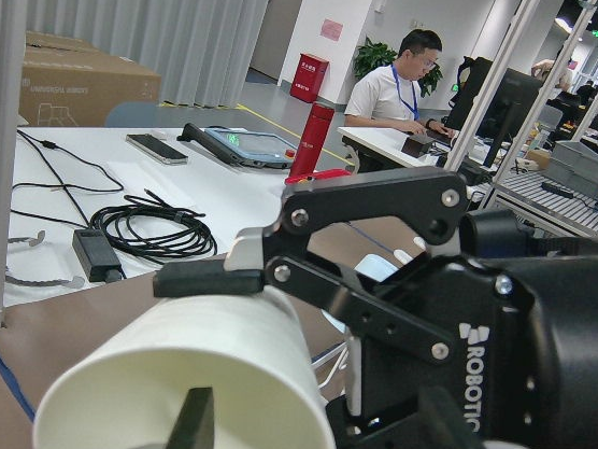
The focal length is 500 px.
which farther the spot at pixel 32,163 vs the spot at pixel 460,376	spot at pixel 32,163
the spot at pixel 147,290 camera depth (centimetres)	63.2
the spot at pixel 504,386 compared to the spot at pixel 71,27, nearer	spot at pixel 504,386
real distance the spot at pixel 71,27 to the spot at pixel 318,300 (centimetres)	382.3
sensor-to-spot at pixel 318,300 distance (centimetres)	16.2
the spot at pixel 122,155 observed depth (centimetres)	117.3
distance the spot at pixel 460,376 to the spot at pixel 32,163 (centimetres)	103.3
